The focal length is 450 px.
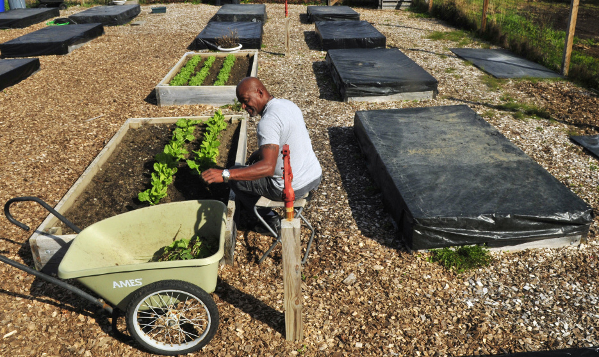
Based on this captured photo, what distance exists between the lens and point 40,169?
19.1 ft

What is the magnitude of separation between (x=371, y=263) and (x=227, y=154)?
267 cm

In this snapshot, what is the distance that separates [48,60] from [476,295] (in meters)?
11.2

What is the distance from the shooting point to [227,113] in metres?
7.67

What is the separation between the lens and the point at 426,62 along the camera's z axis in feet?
35.2

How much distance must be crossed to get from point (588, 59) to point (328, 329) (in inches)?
392

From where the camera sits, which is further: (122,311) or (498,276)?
(498,276)

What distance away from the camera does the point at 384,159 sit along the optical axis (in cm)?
519

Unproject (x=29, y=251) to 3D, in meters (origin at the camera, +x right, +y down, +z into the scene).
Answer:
(-2.68, 0.73, 4.40)

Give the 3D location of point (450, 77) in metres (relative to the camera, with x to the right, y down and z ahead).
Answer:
(3.24, -2.16, 9.59)

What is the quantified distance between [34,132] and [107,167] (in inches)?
93.5

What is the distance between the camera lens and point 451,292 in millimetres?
3882

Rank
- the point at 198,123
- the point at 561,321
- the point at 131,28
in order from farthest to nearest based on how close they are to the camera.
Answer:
the point at 131,28 → the point at 198,123 → the point at 561,321

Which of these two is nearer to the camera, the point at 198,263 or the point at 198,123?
the point at 198,263

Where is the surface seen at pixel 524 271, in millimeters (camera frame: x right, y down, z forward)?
(2055, 852, 4118)

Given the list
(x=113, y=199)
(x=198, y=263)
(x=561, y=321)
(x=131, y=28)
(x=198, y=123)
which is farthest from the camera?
(x=131, y=28)

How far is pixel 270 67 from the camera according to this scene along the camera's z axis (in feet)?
34.3

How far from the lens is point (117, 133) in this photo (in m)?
6.27

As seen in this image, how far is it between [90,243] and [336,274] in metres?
2.10

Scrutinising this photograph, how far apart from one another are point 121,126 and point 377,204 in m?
4.35

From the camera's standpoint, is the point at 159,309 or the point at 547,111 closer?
the point at 159,309

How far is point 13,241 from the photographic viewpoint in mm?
4519

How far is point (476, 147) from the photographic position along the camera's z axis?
5.39 m
